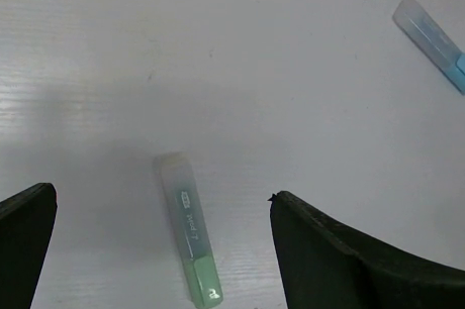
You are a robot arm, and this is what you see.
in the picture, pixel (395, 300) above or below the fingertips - Below.
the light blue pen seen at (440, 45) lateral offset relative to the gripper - Right by 240 millimeters.
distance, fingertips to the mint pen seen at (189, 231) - 151 millimeters.
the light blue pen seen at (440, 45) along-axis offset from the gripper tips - 218 millimeters.
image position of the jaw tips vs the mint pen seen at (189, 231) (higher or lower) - Higher.
